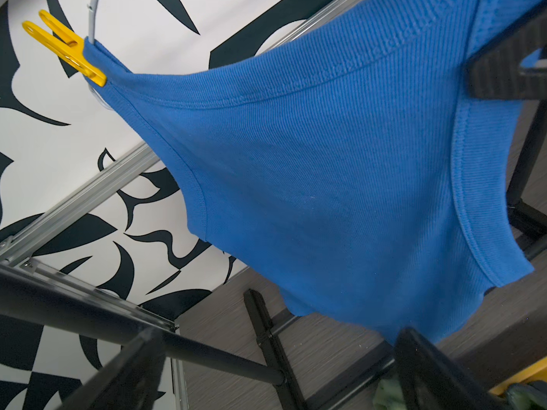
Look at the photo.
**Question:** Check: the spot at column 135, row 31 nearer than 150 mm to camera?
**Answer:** no

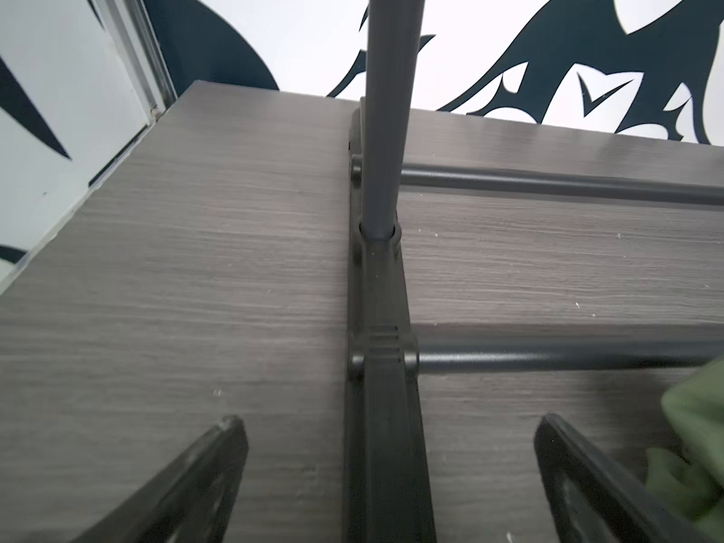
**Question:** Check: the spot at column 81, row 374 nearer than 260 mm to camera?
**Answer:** yes

